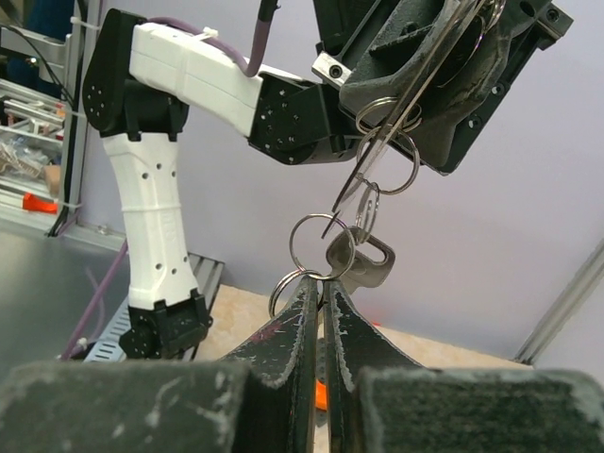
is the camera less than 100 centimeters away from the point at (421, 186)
yes
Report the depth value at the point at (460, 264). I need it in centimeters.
Looks like 82.0 centimeters.
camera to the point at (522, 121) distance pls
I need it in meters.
It's roughly 0.681 meters from the lens.
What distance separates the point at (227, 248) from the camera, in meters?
The depth is 0.826 meters.
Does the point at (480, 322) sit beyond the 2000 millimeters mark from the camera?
no
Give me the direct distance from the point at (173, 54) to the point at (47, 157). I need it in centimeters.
Estimated: 69.7 centimeters.
